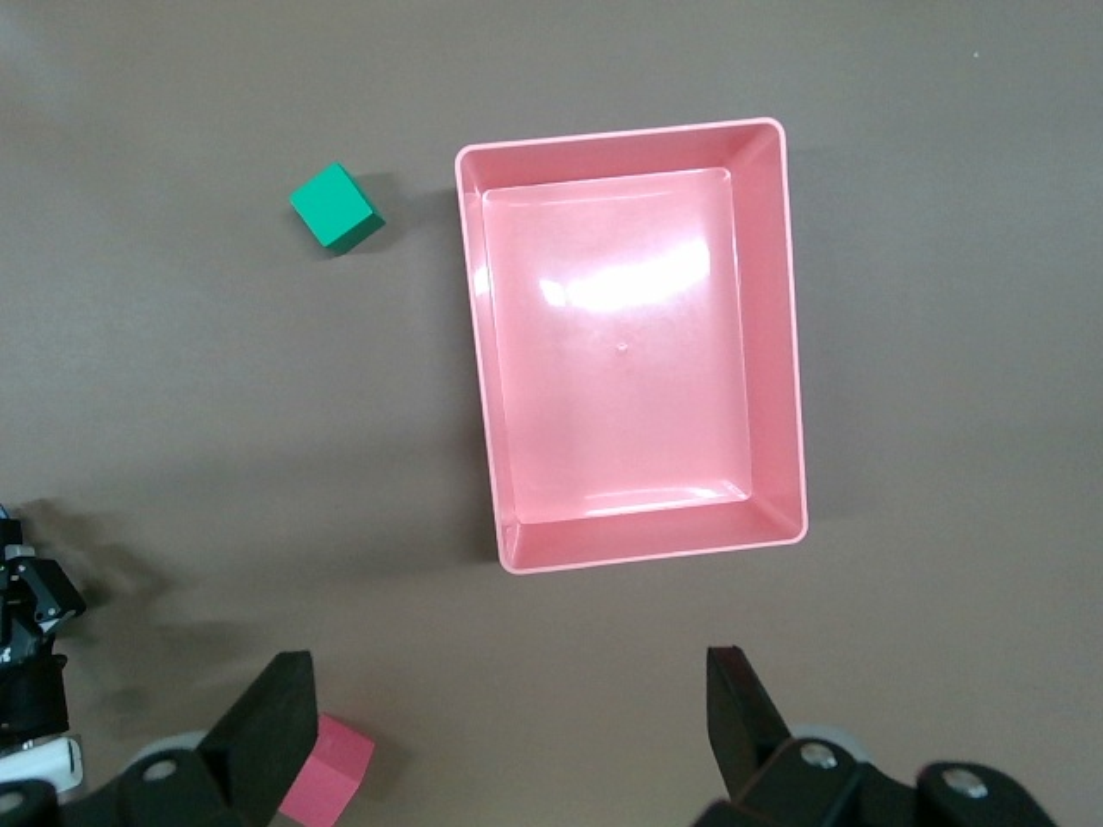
If the goal is to get the green cube @ [331, 202] farther from the photo's vertical midline, should I tap its right or left side?
[a] left
[b] right
Answer: b
Scanning sideways across the image, starting from which edge, left or right, would the green cube @ [331, 202] turn up later?
[a] left
[b] right
Answer: b
If you pan a magnifier downward starting at the photo's top edge, which of the pink cube @ [331, 776] or the green cube @ [331, 202] does it pass over first?
[a] the pink cube
[b] the green cube
Answer: b
Which of the pink cube @ [331, 776] or the green cube @ [331, 202] sits with a smaller gap to the image's lower border?
[a] the pink cube
[b] the green cube
Answer: a
